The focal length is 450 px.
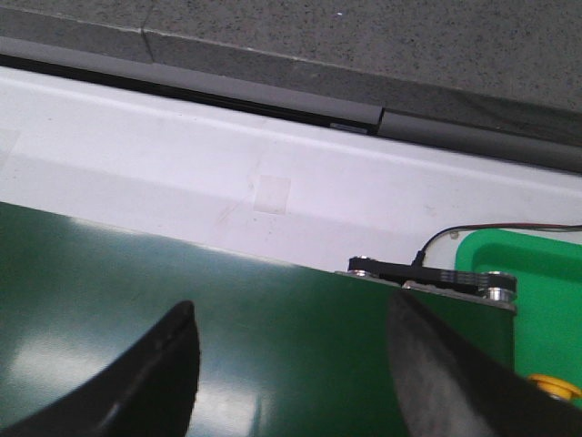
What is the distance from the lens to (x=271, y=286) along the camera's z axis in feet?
1.038

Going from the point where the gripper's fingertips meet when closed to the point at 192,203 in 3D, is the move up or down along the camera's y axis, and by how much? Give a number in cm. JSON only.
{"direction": "up", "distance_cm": 3.6}

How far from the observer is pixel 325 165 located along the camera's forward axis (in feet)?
1.454

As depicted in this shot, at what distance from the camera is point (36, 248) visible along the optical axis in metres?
0.325

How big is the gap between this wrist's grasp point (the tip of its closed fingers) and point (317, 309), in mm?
198

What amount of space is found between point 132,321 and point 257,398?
0.323 feet

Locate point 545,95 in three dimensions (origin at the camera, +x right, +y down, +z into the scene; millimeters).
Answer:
(210, -92, 369)

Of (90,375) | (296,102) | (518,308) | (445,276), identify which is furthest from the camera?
(296,102)

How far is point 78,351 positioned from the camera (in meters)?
0.295

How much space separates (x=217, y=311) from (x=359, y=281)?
0.333ft

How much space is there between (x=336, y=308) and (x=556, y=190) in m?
0.270

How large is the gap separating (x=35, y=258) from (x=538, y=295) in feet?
1.309

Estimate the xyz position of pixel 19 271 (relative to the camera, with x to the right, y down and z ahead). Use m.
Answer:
(-0.189, 0.045, 0.318)

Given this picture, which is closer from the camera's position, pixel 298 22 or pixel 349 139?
pixel 298 22

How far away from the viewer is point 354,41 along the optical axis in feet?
1.283

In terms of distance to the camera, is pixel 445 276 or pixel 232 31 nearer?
pixel 445 276

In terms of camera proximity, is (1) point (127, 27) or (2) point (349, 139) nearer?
(1) point (127, 27)

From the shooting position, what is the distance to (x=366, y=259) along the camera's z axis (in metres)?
0.345

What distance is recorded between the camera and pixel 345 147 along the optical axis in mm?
454

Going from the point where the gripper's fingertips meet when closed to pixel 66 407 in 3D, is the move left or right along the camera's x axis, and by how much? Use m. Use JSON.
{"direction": "left", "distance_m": 0.037}

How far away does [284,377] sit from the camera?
0.955ft

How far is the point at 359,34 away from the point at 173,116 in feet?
0.667

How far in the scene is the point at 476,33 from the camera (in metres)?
0.399

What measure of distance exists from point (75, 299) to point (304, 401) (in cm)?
16.9

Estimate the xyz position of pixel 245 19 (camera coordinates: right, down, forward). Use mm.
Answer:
(-38, -167, 399)

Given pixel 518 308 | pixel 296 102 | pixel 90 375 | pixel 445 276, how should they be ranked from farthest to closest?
pixel 296 102
pixel 518 308
pixel 445 276
pixel 90 375

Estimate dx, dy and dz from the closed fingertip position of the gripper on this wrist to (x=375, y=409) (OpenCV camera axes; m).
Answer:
(0.052, 0.095, 0.167)
